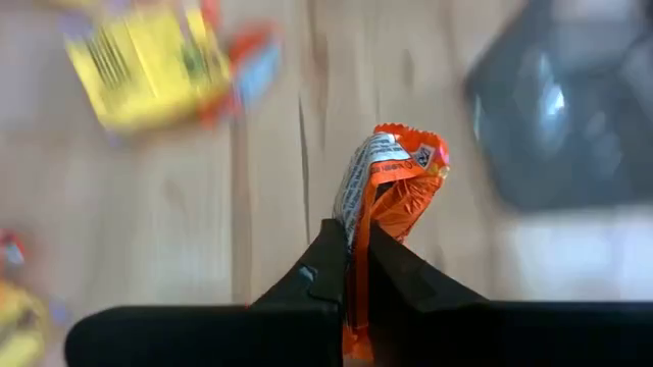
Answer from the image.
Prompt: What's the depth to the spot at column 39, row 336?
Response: 153 mm

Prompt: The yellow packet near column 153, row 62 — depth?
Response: 182 mm

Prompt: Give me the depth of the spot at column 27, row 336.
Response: 151 mm

